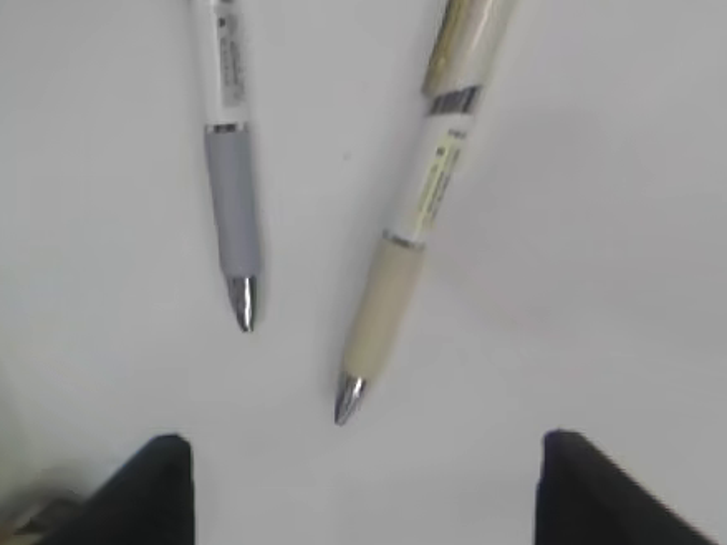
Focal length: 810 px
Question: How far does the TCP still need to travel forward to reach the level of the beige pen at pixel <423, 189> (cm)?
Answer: 10.1 centimeters

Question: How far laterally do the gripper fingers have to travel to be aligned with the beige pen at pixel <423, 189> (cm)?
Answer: Right 1.6 centimeters

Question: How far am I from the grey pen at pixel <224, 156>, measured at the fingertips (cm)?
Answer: 11.8 centimeters

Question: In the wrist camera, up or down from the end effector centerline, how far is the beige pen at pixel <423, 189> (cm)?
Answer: Up 2.0 centimeters

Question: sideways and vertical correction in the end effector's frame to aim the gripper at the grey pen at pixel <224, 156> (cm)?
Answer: Left 3.6 centimeters, up 2.6 centimeters

